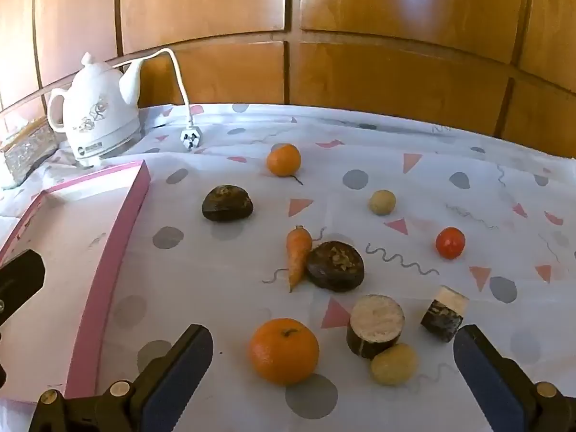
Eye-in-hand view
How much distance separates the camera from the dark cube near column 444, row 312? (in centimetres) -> Approximately 17.4 cm
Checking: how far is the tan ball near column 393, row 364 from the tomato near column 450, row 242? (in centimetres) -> Approximately 13.0 cm
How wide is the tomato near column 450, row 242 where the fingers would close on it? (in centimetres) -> Approximately 2.7 cm
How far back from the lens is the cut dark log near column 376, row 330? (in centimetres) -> Approximately 16.6 cm
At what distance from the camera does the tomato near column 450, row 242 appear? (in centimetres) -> Approximately 24.2 cm
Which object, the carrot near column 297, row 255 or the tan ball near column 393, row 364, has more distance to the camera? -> The carrot
